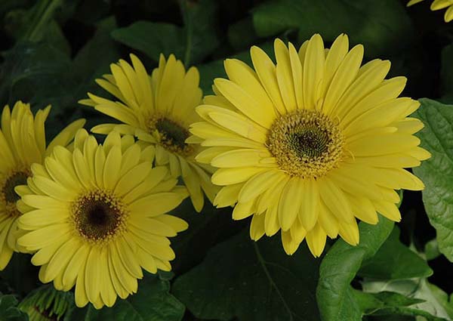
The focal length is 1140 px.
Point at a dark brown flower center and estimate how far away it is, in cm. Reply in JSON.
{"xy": [98, 215], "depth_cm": 48.2}
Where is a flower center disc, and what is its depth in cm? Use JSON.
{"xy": [306, 143], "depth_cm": 47.6}
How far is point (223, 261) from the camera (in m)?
0.535
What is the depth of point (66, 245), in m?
0.474
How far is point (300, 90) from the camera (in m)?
0.462
